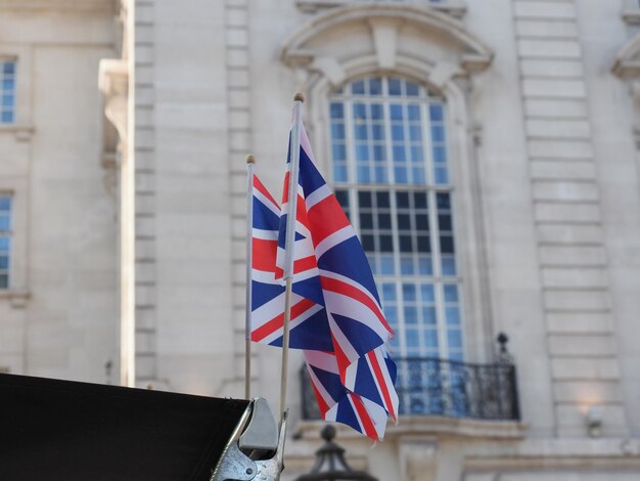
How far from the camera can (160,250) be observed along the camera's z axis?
107 feet

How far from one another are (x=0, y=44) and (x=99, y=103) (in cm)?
191

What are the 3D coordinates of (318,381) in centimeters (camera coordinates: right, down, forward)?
(-1, 88, 1516)

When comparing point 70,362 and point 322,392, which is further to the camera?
point 70,362

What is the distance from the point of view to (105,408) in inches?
368

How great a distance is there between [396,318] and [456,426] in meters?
2.45

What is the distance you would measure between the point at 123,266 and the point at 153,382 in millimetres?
4977

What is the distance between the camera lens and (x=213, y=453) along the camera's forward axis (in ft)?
32.0

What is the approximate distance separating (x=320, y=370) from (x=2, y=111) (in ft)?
83.4

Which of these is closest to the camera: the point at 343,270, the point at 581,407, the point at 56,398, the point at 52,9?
the point at 56,398

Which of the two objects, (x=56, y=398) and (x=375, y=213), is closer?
(x=56, y=398)

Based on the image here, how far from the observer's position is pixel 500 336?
33.0 m

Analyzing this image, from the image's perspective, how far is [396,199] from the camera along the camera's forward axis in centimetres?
3442

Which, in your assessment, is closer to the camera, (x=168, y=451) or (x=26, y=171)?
(x=168, y=451)

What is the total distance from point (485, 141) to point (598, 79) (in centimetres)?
226

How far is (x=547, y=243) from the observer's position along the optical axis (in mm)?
34392

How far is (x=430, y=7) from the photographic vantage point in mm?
35721

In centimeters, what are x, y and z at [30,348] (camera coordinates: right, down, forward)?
(-452, 168, 3758)

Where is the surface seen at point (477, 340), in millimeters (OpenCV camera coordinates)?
(2202, 1390, 33589)

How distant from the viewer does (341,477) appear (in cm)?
2340

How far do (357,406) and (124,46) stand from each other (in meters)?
23.5

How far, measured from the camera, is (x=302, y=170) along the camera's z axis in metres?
15.6

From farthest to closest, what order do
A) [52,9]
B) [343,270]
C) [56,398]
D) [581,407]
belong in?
[52,9]
[581,407]
[343,270]
[56,398]
